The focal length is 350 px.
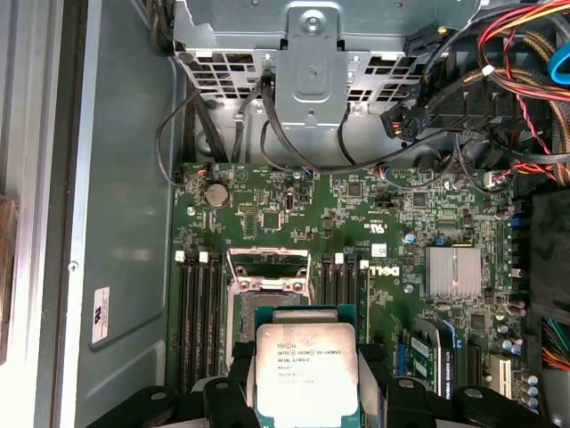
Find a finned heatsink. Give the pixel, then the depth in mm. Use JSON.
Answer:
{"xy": [453, 271], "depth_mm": 301}

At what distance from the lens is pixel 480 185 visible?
0.31 metres

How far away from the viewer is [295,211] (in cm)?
31.6

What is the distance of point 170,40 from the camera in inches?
10.65

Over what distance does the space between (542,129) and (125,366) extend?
1.094 feet

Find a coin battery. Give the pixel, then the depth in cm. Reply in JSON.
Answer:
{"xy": [216, 191], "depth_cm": 31.3}

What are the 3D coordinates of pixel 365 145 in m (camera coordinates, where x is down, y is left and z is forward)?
(-0.068, -0.076, 0.331)

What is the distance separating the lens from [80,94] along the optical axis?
17.2 centimetres

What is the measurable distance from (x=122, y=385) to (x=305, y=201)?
19.9 cm

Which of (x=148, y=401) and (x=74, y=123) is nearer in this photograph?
(x=148, y=401)

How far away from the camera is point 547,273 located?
0.862 feet

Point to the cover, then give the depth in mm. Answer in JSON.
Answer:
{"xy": [269, 284], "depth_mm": 304}

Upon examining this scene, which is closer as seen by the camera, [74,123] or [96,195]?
[74,123]

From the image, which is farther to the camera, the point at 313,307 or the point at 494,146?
the point at 494,146

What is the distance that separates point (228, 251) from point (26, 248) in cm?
20.3

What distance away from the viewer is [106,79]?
20.3cm

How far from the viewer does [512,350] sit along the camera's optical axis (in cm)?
30.3

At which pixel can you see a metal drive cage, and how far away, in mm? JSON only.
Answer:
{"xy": [307, 63], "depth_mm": 241}

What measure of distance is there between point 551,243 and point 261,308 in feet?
0.78

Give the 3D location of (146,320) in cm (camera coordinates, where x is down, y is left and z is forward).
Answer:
(7.8, 10.7, 27.0)

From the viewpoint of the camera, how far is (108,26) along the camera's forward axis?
0.20 metres
